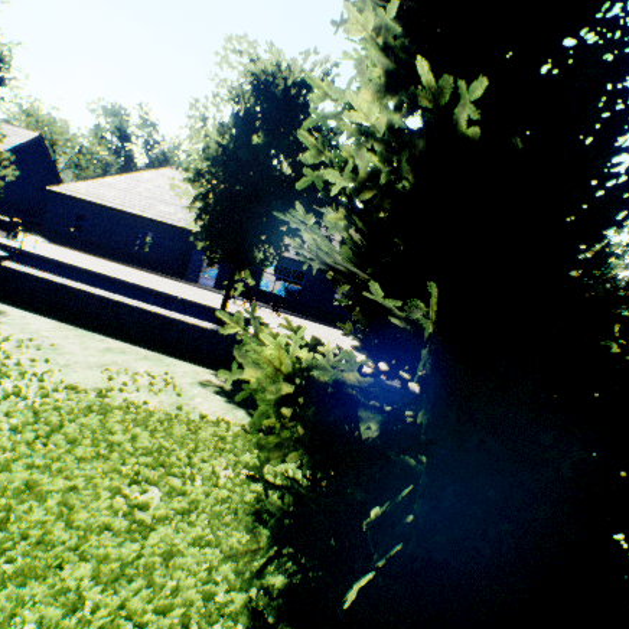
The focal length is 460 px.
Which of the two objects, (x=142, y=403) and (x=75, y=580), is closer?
(x=75, y=580)

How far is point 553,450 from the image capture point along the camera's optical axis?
10.4 ft

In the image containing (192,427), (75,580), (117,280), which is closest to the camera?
(75,580)

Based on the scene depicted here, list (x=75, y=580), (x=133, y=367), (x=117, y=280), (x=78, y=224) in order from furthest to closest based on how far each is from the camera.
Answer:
(x=78, y=224) > (x=117, y=280) > (x=133, y=367) > (x=75, y=580)

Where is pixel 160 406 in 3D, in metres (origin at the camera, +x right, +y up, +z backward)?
(-2.31, -1.38, -7.15)

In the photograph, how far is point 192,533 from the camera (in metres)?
4.12

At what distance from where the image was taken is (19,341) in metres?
8.24

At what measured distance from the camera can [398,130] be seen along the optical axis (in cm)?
526

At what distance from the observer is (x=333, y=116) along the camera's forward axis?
5222mm

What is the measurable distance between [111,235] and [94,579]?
3243 cm

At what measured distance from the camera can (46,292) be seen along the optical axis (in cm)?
1116

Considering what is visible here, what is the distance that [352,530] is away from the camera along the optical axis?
12.7 ft

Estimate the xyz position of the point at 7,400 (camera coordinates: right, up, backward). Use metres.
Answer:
(-3.77, -1.05, -5.91)

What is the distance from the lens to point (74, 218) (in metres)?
32.8

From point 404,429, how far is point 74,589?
3052 millimetres

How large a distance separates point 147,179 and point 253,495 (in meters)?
34.7

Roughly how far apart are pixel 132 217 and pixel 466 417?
32.2m

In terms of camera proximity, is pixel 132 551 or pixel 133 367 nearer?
pixel 132 551

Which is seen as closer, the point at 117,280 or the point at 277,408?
the point at 277,408

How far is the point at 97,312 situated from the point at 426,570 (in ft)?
31.1

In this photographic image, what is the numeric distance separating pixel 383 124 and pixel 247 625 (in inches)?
178

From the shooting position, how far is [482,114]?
423 centimetres

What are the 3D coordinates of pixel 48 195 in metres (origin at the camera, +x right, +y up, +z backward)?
(-23.73, 10.71, -41.96)
